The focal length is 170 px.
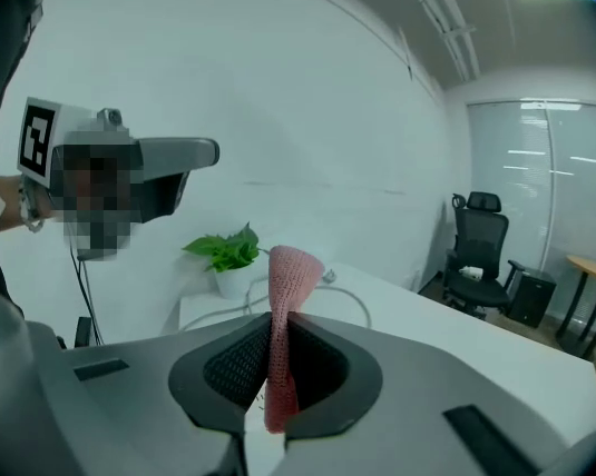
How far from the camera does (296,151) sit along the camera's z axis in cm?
52.9

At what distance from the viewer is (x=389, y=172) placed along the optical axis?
0.85 m

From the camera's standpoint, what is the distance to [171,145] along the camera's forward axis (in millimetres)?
101

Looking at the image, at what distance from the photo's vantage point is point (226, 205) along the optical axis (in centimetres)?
44.7

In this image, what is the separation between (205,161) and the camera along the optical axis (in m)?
0.12

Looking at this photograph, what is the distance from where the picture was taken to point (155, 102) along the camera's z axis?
27.5cm

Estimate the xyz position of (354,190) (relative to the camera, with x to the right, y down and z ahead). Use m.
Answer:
(0.254, -0.208, 0.717)

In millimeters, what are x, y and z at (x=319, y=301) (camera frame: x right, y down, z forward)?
(58, 172, 440)

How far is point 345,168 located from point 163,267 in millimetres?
738

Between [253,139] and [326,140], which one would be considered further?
[326,140]

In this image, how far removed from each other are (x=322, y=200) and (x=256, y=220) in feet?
0.88

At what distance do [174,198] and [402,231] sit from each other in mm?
1252

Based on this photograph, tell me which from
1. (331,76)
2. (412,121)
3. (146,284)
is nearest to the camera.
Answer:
(146,284)

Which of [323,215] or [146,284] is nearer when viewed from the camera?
[146,284]

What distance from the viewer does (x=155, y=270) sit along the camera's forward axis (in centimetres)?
36.8

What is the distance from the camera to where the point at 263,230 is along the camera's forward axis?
0.52 m

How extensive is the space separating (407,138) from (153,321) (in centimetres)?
157.7
